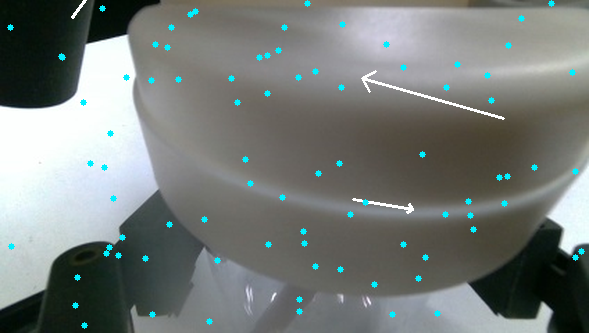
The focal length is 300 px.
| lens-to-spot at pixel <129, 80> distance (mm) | 281 |
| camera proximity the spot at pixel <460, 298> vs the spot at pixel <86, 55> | spot at pixel <460, 298> |
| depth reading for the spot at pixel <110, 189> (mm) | 172 |
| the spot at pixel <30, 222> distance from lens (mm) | 152 |
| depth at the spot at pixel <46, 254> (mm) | 139 |
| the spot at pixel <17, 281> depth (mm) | 129 |
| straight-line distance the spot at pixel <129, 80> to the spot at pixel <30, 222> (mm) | 170 |
